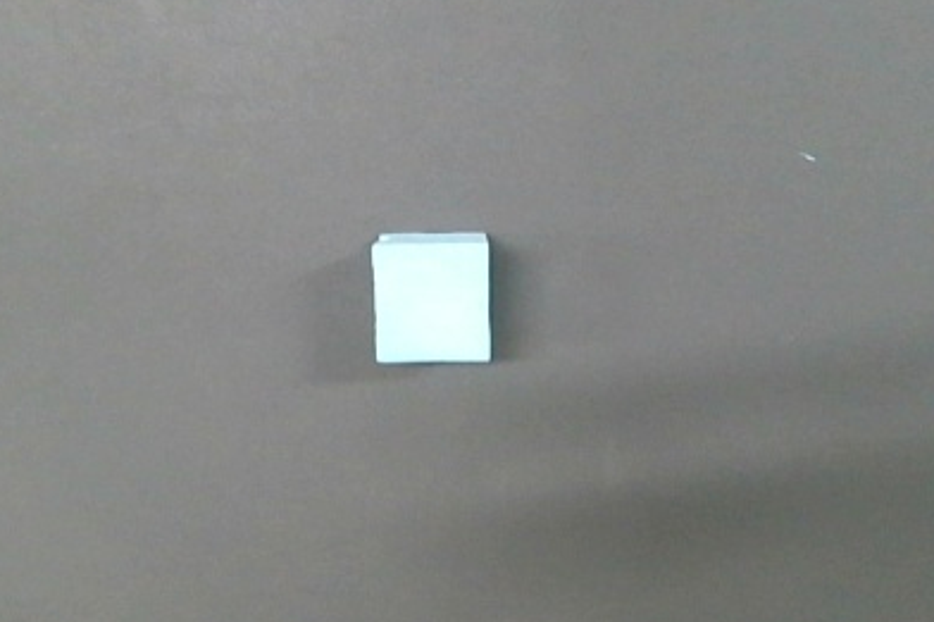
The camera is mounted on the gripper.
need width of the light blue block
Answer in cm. 5.9 centimeters
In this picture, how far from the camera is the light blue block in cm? 47.7 centimeters
